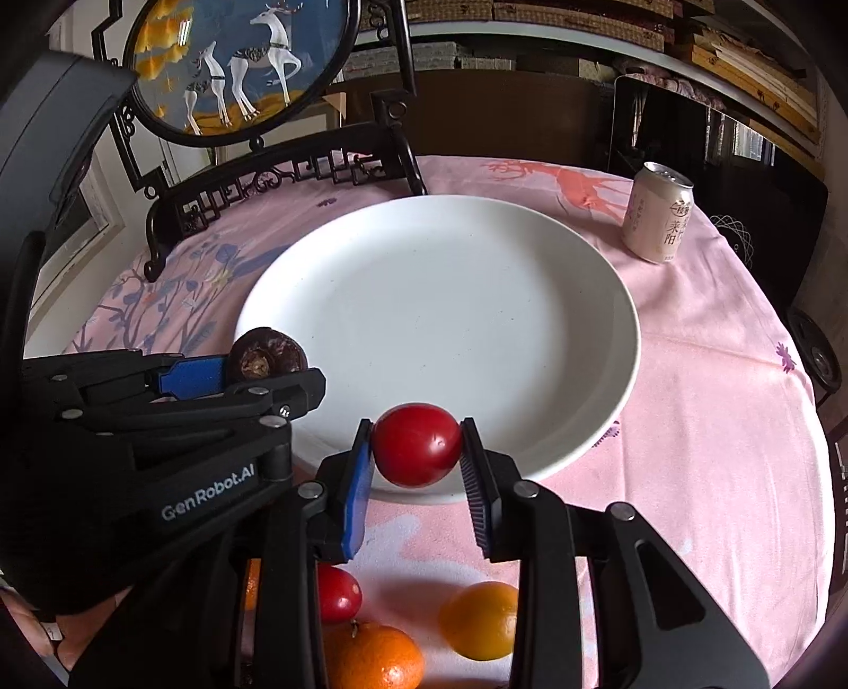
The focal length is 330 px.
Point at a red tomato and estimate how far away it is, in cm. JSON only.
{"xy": [416, 444], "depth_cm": 9.9}
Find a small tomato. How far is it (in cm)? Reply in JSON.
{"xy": [339, 594], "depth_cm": 9.9}
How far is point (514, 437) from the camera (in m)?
0.153
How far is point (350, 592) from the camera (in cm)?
10.2
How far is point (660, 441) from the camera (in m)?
0.146
